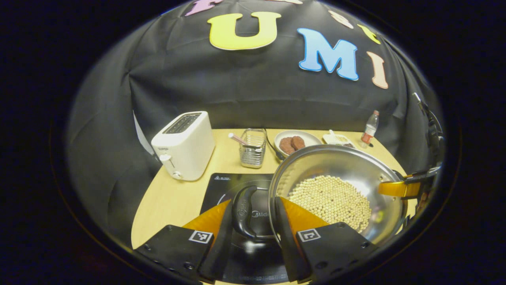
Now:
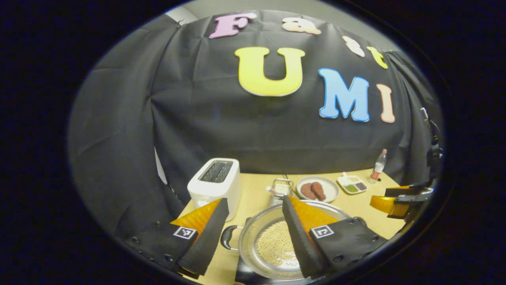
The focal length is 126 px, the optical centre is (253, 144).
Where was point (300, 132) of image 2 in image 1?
[277, 83]
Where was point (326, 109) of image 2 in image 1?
[306, 62]
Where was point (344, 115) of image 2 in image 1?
[329, 70]
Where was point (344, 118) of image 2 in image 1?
[329, 73]
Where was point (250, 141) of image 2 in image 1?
[223, 95]
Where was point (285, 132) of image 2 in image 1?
[260, 83]
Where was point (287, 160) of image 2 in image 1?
[265, 114]
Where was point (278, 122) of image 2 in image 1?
[252, 74]
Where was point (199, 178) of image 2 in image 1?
[164, 132]
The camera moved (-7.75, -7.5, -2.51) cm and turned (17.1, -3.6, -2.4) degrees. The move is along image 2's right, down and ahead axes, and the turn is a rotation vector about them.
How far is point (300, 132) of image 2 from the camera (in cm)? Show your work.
Match in image 1: (277, 83)
Lens distortion: too large to triangulate
Depth ≈ 56.6 cm
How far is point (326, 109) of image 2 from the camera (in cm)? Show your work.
Match in image 1: (306, 62)
Lens distortion: too large to triangulate
Depth ≈ 51.0 cm
